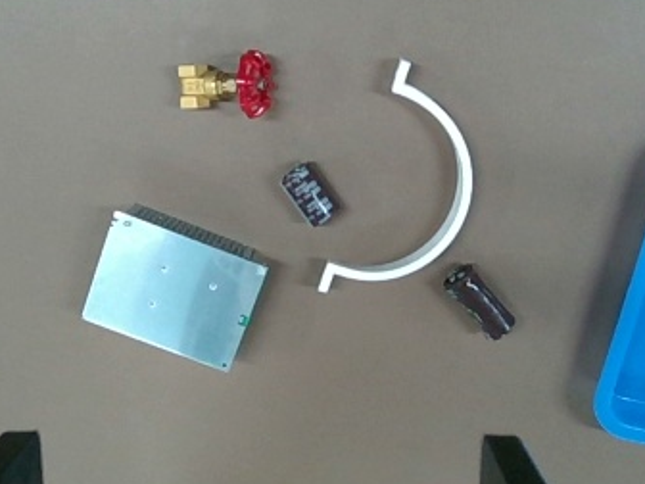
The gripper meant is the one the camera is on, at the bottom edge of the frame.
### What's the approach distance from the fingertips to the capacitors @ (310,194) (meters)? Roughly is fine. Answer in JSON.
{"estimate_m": 0.43}

